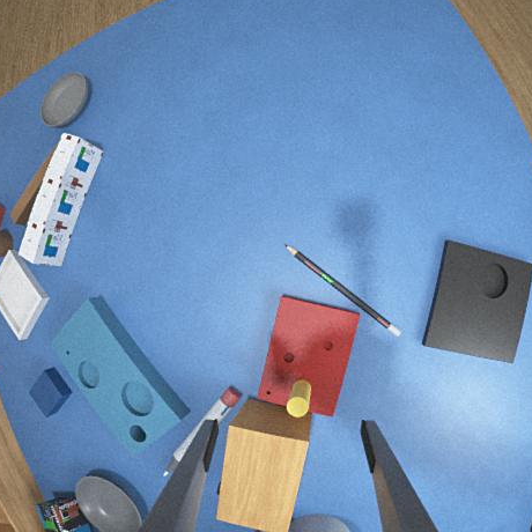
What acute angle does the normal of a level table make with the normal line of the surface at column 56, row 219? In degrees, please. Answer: About 90°
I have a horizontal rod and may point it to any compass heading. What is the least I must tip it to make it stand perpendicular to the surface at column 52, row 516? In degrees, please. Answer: About 78°
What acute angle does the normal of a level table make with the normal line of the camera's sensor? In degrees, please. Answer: About 10°
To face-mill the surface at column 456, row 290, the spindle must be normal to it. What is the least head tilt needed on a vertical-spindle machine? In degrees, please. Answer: About 0°
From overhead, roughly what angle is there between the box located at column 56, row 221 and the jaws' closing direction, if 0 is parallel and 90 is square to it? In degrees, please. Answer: About 69°
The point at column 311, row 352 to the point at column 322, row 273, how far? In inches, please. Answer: About 3.0 inches
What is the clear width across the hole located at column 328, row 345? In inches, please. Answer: About 0.4 inches
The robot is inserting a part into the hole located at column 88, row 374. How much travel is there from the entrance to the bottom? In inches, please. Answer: About 0.3 inches
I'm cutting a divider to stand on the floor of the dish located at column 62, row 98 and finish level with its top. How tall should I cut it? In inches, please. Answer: About 0.6 inches
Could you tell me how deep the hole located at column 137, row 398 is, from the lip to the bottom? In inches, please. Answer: About 0.4 inches
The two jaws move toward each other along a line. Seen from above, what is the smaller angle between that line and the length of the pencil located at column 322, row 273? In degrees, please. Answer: About 38°
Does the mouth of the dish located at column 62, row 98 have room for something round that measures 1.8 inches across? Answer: Yes
